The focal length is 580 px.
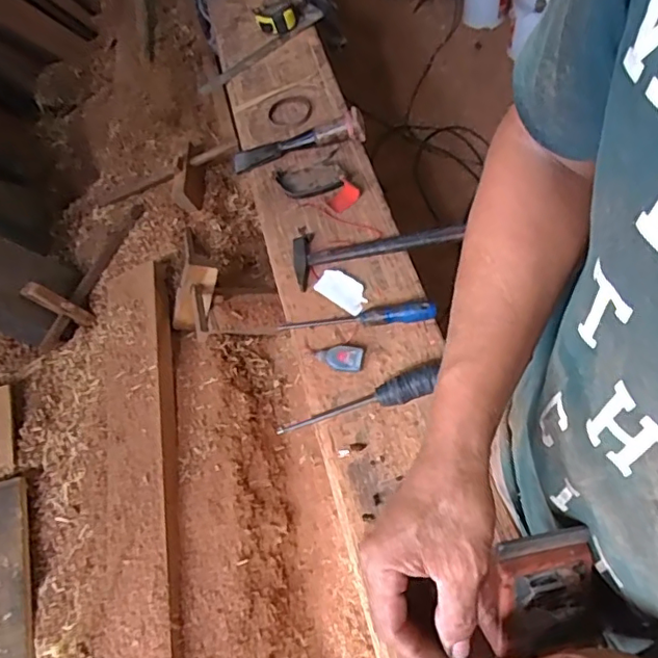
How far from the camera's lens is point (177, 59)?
149.5cm

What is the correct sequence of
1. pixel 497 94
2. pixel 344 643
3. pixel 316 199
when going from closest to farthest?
pixel 344 643, pixel 316 199, pixel 497 94

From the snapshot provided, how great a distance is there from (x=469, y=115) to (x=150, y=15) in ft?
3.794

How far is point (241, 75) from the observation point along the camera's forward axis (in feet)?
3.765

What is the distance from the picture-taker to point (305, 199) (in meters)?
0.941

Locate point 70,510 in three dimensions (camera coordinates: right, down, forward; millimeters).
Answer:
(-405, 285, 944)

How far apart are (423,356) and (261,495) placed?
0.337 metres

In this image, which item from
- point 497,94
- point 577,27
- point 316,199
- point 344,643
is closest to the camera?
point 577,27

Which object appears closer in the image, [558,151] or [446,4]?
[558,151]

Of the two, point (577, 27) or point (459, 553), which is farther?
point (459, 553)

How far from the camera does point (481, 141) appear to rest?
1.872 meters

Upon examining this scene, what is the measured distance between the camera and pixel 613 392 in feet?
1.023

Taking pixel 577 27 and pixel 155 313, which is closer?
pixel 577 27

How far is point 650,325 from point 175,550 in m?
0.756

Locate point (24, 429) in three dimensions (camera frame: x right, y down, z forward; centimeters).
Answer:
(-51.8, 17.1, 102.8)

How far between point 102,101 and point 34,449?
3.011 feet

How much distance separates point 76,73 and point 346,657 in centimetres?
149.7

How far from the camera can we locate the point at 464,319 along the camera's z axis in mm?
402

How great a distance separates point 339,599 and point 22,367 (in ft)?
2.323

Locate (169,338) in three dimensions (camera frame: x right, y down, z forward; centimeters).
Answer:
(-26.9, 1.5, 100.9)

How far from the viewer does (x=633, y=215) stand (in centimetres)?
25.9

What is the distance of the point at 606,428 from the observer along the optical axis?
0.327 meters

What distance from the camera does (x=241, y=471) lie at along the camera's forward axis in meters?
0.906
